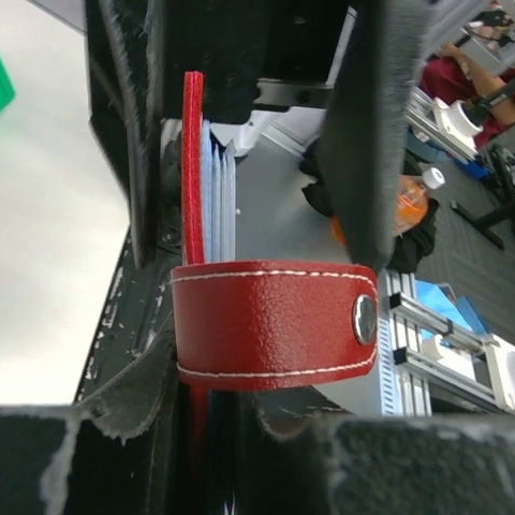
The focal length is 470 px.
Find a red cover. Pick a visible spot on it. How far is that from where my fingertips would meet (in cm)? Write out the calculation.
Where the fingertips would meet: pixel (209, 317), depth ≈ 14.9 cm
Red cover: pixel (276, 317), depth ≈ 7.9 cm
Forward = object depth − fingertip depth = 7.9 − 14.9 = -7.0 cm
Right of the fingertips ≈ 1.2 cm
Down from the fingertips ≈ -0.9 cm
Straight-line distance = √(forward² + right² + down²) = √((-7.0)² + 1.2² + (-0.9)²) = 7.2 cm
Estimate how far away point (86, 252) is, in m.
0.569
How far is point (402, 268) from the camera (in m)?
0.917
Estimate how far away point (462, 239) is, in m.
3.165
